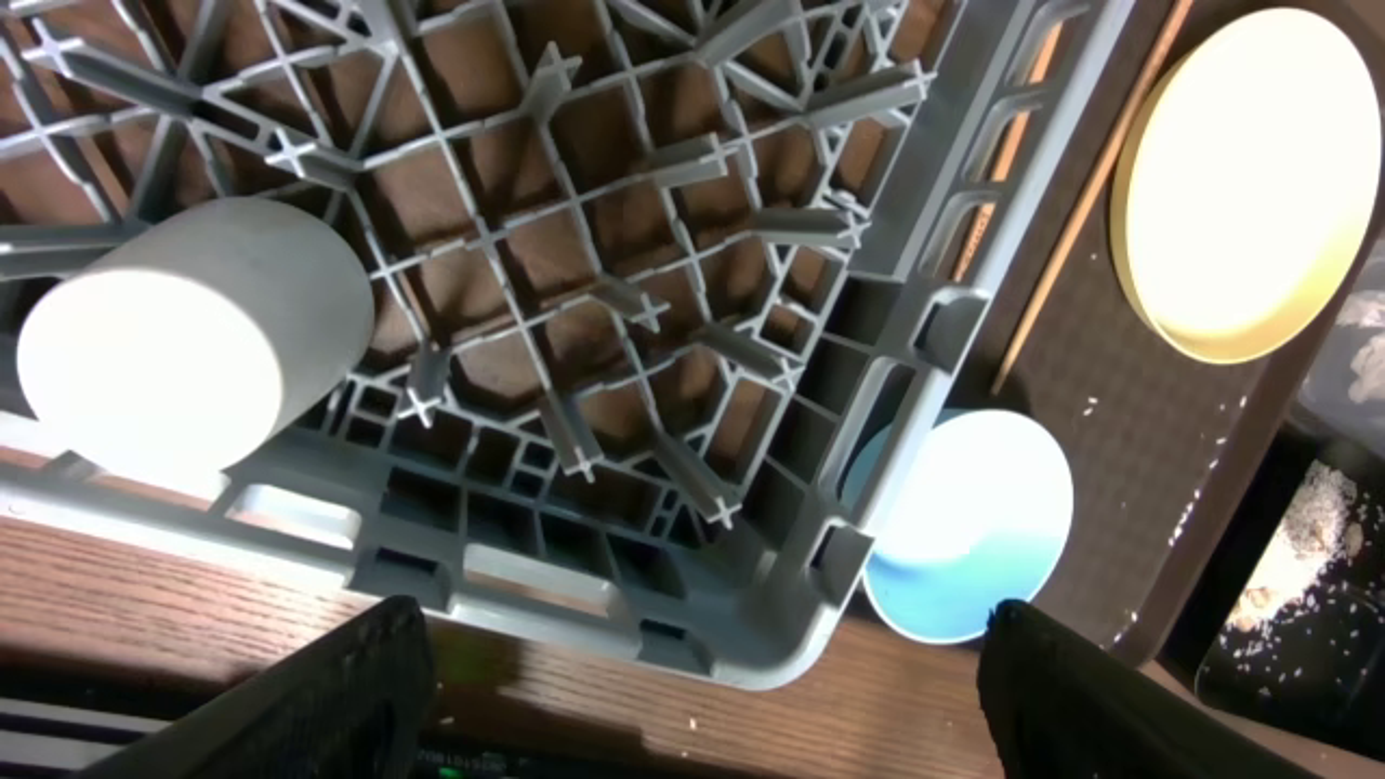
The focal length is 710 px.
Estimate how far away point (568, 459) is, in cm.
27.2
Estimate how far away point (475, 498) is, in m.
0.29
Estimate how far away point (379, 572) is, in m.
0.22
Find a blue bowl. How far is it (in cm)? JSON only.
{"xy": [977, 526], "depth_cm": 38.0}
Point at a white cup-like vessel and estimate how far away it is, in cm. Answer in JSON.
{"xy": [195, 336], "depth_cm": 17.4}
